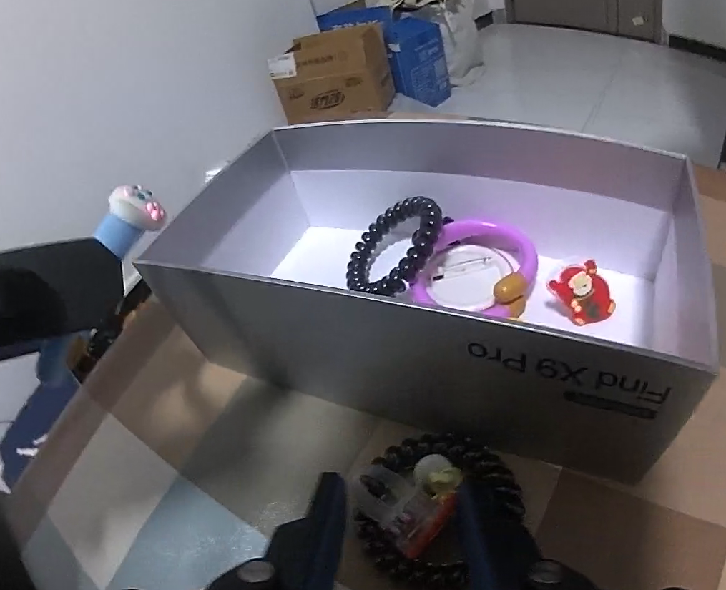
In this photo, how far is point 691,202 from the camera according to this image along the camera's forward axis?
0.107m

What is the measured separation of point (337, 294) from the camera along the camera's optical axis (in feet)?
0.346

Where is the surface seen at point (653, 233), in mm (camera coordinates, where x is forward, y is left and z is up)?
(145, -112, 29)

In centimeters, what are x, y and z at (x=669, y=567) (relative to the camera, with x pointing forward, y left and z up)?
(8.6, -8.8, -7.5)

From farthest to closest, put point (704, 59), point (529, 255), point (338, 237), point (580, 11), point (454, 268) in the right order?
point (580, 11) → point (704, 59) → point (338, 237) → point (454, 268) → point (529, 255)

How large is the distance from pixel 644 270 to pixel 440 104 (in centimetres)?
131.8

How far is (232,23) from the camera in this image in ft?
3.096

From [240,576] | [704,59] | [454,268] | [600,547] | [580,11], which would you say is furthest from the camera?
[580,11]

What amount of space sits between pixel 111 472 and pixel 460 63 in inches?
61.19

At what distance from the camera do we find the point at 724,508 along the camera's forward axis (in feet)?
0.297

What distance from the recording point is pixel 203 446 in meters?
0.160

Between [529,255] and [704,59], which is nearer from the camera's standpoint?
[529,255]

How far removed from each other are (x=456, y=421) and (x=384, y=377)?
2.6 centimetres

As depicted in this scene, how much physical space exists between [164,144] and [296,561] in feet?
3.446

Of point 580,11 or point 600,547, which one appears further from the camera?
point 580,11

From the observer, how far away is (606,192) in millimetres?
147

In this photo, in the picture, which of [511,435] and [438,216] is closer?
[511,435]

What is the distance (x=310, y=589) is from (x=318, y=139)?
17.9 cm

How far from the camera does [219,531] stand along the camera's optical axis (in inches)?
5.22

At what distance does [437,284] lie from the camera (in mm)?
183

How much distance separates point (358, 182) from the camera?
20.4 cm

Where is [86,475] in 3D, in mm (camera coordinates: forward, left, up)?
(164, 132, -77)

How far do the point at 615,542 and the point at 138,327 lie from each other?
24.4cm
